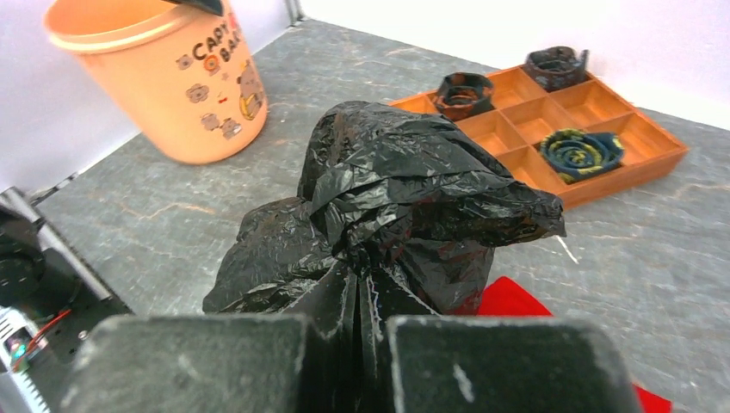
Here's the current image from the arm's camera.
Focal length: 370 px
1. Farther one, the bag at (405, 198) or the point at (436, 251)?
The point at (436, 251).
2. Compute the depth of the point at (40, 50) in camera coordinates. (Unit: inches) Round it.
24 inches.
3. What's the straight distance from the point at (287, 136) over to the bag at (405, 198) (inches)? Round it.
22 inches.
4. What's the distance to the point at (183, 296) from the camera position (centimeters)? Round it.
48 centimeters.
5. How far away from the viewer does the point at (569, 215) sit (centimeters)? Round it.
49 centimeters.
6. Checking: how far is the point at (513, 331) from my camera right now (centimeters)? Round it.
3 centimeters.
